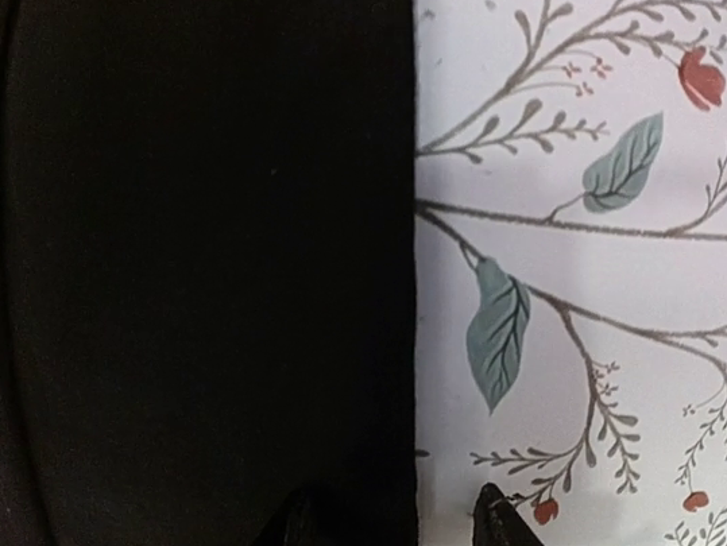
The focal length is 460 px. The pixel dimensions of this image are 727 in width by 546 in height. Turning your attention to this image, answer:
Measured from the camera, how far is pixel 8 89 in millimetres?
80

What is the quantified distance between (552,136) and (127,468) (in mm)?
121

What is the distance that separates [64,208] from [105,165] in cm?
1.5

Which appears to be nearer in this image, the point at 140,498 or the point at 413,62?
the point at 413,62

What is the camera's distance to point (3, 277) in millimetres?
90

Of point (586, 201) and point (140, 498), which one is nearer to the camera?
point (586, 201)

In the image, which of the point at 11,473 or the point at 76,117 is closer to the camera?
the point at 76,117

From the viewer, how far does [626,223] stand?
7.6cm

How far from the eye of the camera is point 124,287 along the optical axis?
8.8 centimetres

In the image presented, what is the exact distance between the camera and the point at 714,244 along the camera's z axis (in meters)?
0.074

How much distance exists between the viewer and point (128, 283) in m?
0.088

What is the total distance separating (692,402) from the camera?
0.267 feet

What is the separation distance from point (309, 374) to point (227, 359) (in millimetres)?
17

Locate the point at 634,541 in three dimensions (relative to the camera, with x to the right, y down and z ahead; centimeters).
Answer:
(7.0, 7.0, 9.1)

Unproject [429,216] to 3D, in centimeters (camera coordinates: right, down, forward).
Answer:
(1.2, -1.0, 8.0)

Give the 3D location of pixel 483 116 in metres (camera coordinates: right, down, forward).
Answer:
(0.021, -0.027, 0.076)

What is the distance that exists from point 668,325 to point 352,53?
80 millimetres

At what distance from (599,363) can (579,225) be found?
28mm

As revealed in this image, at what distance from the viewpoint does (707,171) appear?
0.234ft

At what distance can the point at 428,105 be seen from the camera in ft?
0.250

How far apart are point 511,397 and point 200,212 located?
70 mm
